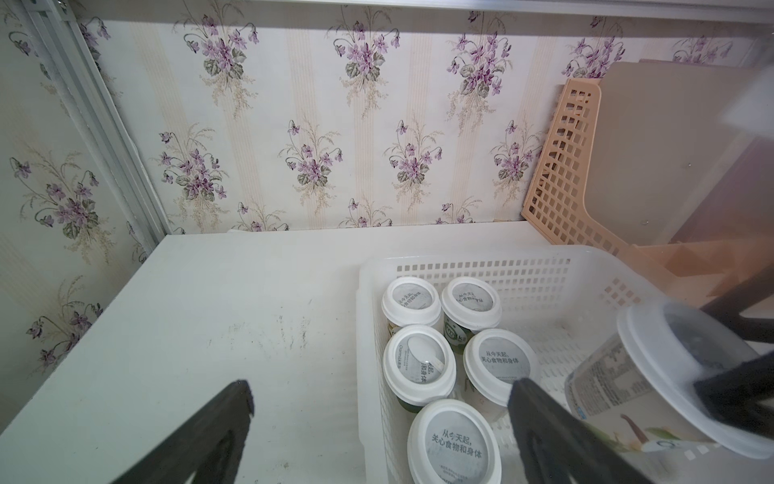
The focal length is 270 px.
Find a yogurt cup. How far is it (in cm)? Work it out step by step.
Position in the image: (452, 449)
Edges: (407, 441), (496, 441)
Span in the image = 496 - 407 = 89 px
Real span ≈ 6.8 cm
Depth = focal length * real span / span in the image = 270 * 6.8 / 89 = 20.6 cm
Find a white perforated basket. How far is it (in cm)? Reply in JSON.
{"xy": [562, 288], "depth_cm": 38.0}
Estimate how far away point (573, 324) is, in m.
0.392
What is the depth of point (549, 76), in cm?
52.8
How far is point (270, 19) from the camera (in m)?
0.433
